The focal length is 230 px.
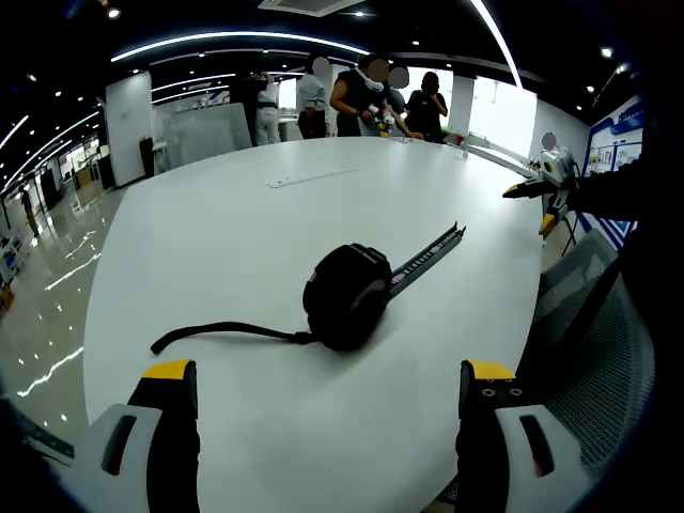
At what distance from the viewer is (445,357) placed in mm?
201

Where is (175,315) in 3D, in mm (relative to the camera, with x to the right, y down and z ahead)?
(-195, 64, 218)

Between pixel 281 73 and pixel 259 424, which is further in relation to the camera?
pixel 281 73

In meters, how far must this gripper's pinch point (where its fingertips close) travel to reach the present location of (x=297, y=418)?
0.087

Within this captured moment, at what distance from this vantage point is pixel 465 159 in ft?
4.058

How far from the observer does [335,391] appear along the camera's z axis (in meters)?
0.175

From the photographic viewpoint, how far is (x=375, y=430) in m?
0.147

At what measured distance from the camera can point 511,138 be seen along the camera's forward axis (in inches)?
131.87

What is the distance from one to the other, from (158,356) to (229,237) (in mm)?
227

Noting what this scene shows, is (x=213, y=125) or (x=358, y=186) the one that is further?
(x=213, y=125)

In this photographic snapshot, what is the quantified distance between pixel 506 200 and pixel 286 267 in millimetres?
818

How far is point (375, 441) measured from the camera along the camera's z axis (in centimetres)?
13.8

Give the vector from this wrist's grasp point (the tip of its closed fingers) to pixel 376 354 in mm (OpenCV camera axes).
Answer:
(35, 30, 90)

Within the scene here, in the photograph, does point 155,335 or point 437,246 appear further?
point 437,246

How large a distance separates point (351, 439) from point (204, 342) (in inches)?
6.71

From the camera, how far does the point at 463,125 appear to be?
13.423ft

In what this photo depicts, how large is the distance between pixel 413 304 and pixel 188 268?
313mm

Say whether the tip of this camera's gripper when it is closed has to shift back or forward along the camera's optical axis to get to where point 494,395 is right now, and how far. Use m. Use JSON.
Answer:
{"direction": "back", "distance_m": 0.051}

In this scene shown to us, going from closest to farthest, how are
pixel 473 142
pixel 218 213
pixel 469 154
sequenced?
pixel 218 213 → pixel 469 154 → pixel 473 142

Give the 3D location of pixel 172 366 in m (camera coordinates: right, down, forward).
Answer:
(-0.082, 0.052, 0.082)

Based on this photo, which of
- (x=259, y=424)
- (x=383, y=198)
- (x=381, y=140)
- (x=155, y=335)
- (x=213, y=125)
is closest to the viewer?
(x=259, y=424)

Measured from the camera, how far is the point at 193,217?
0.403 meters

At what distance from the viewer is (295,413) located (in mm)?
156

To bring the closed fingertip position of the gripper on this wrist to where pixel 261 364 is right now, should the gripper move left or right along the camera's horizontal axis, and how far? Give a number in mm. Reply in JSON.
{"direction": "left", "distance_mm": 75}

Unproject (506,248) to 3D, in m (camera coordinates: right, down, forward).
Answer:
(0.352, -0.030, 0.378)

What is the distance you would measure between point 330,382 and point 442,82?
6479 mm

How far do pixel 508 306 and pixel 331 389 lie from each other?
0.268 meters
